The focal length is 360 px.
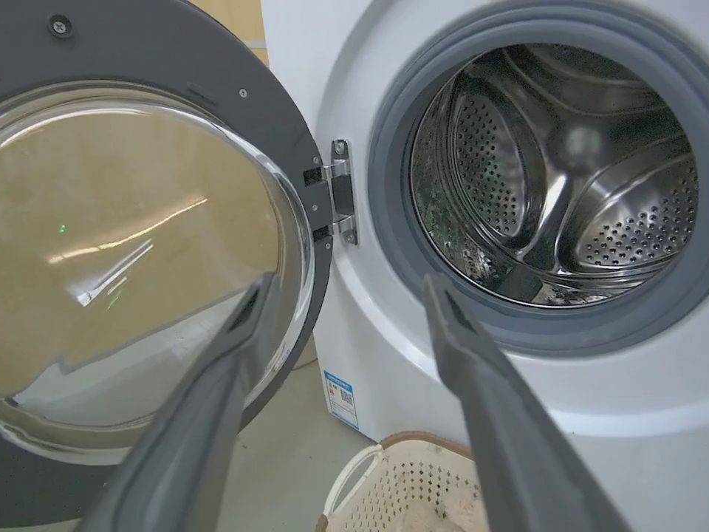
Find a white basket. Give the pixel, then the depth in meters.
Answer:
[405, 480], 0.545 meters

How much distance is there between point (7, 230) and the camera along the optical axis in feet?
0.957

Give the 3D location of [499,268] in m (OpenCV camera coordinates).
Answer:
(0.296, 0.005, 0.745)

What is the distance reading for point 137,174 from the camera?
13.48 inches

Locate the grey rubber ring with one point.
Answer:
(391, 243)

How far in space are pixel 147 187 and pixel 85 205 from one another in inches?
2.21

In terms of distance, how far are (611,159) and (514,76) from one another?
21.9cm

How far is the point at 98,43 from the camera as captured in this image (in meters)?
0.294

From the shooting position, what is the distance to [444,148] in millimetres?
778

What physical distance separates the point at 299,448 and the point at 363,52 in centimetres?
68.3

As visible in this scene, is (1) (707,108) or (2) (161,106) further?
(2) (161,106)

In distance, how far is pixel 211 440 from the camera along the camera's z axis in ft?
0.219

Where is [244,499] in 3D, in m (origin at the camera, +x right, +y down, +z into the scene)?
(-0.194, 0.410, 0.623)

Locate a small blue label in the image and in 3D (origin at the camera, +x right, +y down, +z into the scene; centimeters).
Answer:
(340, 399), at (-2.6, 25.3, 68.4)

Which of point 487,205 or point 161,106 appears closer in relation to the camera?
point 161,106

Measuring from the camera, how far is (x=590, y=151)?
0.614 meters

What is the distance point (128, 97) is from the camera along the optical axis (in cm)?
32.2

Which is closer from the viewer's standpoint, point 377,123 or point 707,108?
point 707,108

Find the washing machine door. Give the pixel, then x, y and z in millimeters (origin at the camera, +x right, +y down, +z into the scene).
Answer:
(94,252), at (-239, -13, 322)

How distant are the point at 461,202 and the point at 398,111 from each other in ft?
1.474

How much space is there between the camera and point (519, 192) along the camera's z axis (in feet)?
2.342
